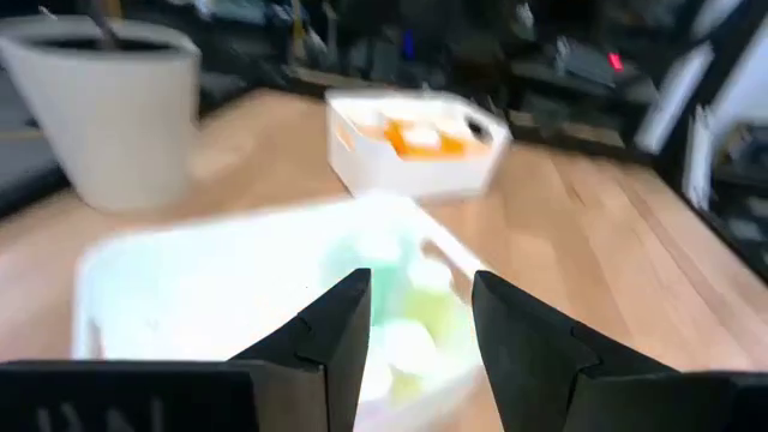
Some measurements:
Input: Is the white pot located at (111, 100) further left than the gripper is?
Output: Yes
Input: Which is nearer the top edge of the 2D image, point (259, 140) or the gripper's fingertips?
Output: Point (259, 140)
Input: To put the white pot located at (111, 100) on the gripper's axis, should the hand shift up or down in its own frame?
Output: Up
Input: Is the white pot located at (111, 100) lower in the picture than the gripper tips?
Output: No
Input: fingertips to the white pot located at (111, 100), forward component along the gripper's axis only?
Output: 0.206 m
